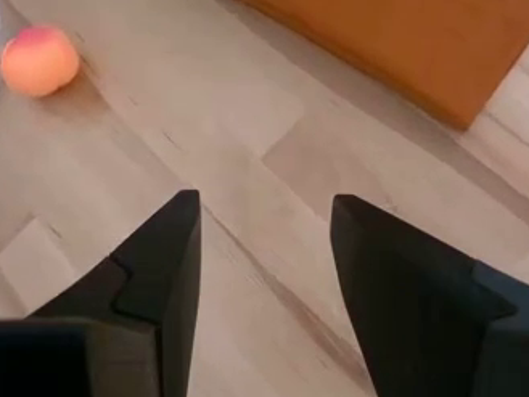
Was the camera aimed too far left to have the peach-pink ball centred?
No.
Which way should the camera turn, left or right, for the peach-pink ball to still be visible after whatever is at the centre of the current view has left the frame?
Left.
